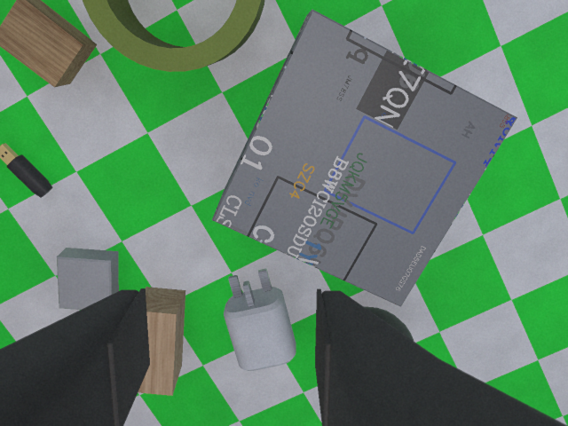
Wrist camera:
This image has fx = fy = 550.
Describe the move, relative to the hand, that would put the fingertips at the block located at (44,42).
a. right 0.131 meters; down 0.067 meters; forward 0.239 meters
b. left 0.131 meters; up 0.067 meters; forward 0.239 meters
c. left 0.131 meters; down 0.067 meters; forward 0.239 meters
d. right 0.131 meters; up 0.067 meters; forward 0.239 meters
b. left 0.131 meters; up 0.067 meters; forward 0.239 meters
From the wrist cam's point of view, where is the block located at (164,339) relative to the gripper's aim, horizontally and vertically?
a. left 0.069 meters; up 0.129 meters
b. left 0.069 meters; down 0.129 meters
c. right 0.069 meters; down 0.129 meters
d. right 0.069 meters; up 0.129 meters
b. left 0.069 meters; down 0.129 meters
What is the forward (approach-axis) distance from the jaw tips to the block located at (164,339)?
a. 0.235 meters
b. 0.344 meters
a. 0.235 meters
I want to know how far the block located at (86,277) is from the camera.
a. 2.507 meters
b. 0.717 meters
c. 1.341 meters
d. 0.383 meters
d. 0.383 meters
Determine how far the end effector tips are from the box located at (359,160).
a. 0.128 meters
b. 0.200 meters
b. 0.200 meters
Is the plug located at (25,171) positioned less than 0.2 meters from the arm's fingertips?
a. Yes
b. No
b. No
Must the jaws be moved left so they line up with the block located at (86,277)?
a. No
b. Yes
b. Yes
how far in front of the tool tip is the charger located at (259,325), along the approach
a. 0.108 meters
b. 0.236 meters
b. 0.236 meters
